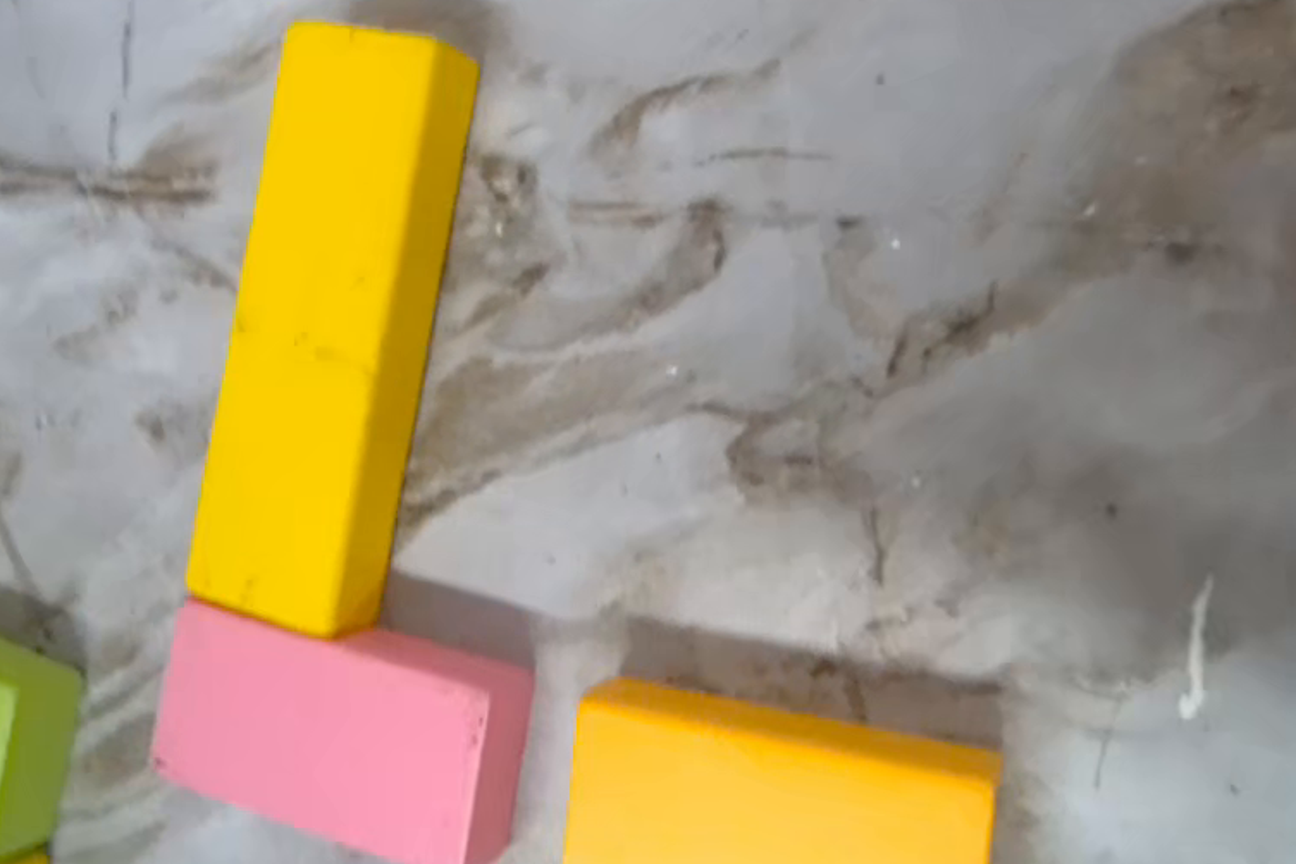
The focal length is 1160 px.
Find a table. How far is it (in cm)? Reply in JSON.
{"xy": [873, 200], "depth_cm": 17.5}
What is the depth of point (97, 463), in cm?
21.7
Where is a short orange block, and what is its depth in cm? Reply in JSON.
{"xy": [783, 842], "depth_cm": 15.9}
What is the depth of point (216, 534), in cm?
19.0
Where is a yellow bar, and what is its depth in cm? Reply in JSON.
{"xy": [327, 324], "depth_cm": 18.5}
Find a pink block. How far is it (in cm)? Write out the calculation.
Position in the image: (341, 739)
Edges: (164, 682), (516, 782)
Size in pixels = √((516 − 164)² + (782 − 682)²) = 366 px
Real size ≈ 6.2 cm
Distance = focal length × real size / size in pixels = 1160 × 6.2 / 366 = 19.7 cm
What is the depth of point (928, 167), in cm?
17.2
